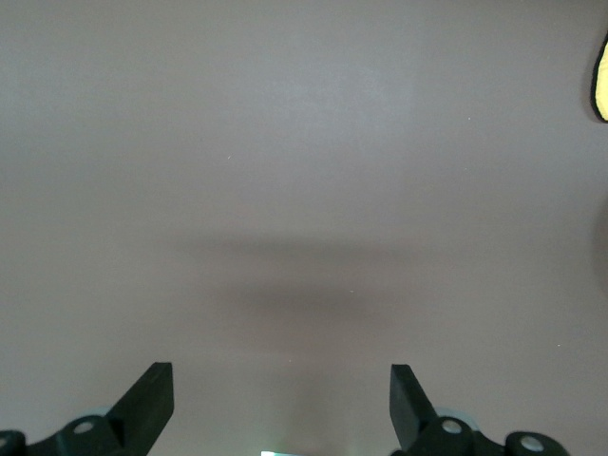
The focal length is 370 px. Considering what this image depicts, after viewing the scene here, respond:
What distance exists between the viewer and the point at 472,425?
0.651 meters

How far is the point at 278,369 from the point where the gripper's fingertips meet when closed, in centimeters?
51.2

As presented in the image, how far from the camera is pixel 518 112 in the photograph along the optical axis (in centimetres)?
54.8

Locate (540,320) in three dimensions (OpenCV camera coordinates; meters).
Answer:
(0.391, 0.148, 0.611)

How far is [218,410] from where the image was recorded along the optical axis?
2.179 feet

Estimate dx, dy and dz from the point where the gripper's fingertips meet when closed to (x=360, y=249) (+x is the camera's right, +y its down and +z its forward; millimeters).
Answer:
(97, -34, 430)

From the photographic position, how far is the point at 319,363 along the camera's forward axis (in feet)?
2.095

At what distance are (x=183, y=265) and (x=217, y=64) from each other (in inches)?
12.66

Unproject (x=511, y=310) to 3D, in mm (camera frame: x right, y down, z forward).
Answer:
(341, 130, 609)

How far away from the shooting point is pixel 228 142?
570mm

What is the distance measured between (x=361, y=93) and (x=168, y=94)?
0.293 metres

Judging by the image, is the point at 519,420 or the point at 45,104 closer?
the point at 45,104

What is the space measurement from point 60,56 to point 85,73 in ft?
0.141

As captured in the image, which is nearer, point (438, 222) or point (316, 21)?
point (316, 21)

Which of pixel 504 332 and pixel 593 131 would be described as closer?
pixel 593 131

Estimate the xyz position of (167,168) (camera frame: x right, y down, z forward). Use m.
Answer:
(-0.221, -0.101, 0.582)

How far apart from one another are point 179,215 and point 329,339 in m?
0.325

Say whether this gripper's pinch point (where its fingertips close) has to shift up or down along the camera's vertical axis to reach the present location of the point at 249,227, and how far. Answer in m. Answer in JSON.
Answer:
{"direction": "up", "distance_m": 0.070}

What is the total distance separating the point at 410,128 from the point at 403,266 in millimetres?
217

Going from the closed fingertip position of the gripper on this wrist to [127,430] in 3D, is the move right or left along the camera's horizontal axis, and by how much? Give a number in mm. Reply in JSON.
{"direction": "left", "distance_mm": 46}

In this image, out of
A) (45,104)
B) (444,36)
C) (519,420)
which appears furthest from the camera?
(519,420)

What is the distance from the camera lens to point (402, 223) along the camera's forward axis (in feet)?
1.917

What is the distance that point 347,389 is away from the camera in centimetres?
64.7

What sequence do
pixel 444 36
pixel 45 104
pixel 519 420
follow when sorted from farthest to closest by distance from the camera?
1. pixel 519 420
2. pixel 45 104
3. pixel 444 36

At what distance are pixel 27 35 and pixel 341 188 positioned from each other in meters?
0.526

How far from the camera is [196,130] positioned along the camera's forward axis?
568 mm

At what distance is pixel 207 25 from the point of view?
21.17 inches
